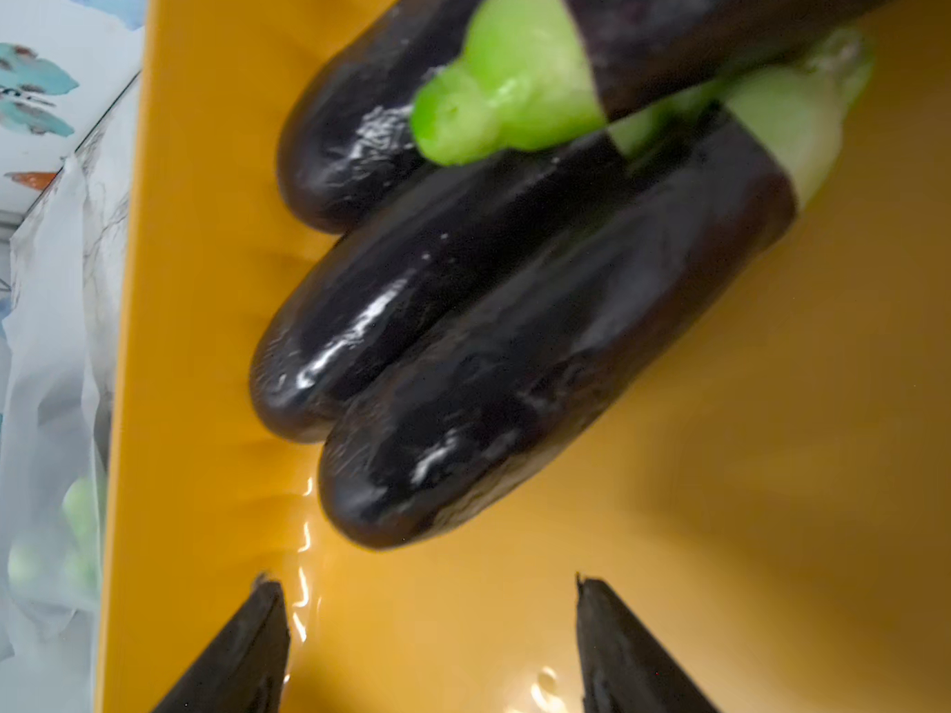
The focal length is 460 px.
**Question:** Operator question: is the eggplant seen at <707, 12> to the gripper's left in this view? True or false?
**Answer:** false

**Question:** Looking through the gripper camera, what's the vertical distance between the gripper's aim line and the eggplant seen at <707, 12>? Tell me briefly.
**Answer:** A correction of 9.8 centimeters up.

**Question:** how far forward must the claw go to be level with the eggplant seen at <707, 12>
Tell me briefly.
**Answer:** 1.6 centimeters forward.

